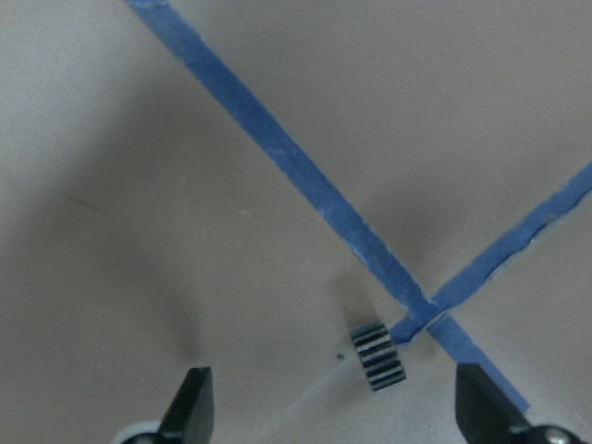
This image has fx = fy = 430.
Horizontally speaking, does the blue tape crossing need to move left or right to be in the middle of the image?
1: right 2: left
2: left
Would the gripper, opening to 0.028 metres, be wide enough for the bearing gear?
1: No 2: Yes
2: Yes
